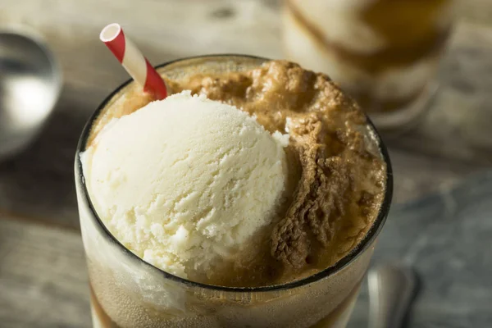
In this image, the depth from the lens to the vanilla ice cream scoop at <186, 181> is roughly 263 mm.
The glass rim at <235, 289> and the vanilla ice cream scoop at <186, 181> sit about 33 mm from each other.
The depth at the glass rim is 248 mm.
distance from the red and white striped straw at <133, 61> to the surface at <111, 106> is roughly 18 mm
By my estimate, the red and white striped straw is 280 mm from the camera.
